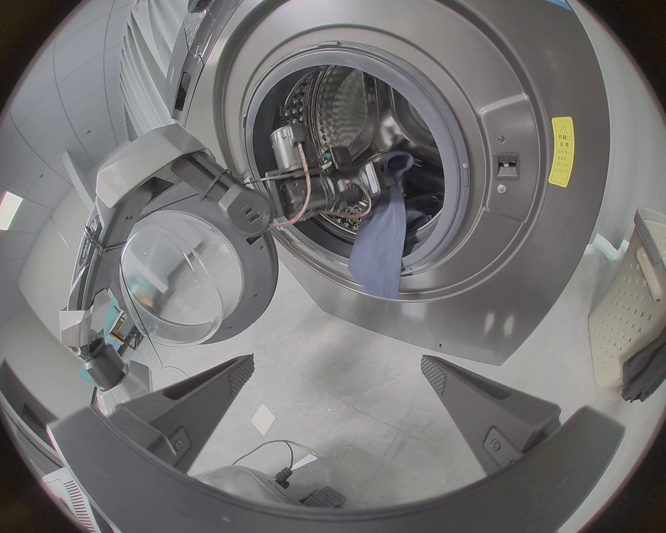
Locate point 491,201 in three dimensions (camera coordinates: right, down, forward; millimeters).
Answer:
(144, -58, 126)

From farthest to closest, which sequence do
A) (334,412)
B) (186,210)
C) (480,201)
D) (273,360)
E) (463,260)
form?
1. (273,360)
2. (334,412)
3. (186,210)
4. (463,260)
5. (480,201)

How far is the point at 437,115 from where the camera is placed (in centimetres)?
10.1

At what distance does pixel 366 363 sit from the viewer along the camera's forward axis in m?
0.488

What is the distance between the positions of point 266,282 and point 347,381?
364 millimetres

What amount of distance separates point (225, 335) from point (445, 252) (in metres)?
0.534

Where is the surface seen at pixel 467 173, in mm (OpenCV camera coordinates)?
(112, -77, 119)

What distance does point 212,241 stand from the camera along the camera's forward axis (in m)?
0.321

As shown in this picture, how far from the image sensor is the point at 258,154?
0.251m

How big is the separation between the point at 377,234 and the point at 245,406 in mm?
732

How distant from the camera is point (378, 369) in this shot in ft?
1.508

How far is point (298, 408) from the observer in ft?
1.498

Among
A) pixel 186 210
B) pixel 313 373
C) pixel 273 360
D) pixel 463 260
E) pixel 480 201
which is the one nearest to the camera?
pixel 480 201

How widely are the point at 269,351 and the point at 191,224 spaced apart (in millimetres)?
575

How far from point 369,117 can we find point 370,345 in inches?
24.62

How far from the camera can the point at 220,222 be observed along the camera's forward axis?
31.2 cm

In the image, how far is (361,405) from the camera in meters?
0.403

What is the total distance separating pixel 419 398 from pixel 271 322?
0.662 m

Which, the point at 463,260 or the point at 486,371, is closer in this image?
the point at 463,260

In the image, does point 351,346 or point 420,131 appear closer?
point 420,131

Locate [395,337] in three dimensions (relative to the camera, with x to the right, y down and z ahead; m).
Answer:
(0.180, 0.208, 0.483)

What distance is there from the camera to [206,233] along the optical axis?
31.0 cm
